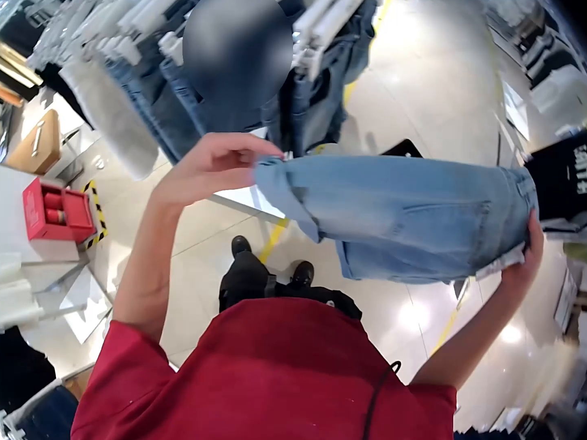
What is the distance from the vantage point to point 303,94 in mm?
280

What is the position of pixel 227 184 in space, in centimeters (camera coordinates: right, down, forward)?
(-6.4, -3.5, 23.8)

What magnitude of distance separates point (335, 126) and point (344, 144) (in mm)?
978

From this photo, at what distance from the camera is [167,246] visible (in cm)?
28.9

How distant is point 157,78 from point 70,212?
161.2 centimetres

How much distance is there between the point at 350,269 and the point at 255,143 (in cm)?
42.3

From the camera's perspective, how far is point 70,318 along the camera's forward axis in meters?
1.34

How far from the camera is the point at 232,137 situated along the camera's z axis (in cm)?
24.0

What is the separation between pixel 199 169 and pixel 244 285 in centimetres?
48.8

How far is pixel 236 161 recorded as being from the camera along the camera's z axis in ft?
0.91

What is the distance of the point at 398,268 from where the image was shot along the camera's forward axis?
1.400ft

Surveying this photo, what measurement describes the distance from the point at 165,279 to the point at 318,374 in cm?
24.4

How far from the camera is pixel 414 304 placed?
4.749 feet

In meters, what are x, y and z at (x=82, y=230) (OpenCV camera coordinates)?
(-1.520, 0.057, 1.332)

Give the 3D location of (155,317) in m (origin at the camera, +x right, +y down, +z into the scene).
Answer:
(-0.184, 0.134, 0.282)

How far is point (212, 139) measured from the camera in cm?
23.7

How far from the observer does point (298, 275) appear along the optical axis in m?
1.39
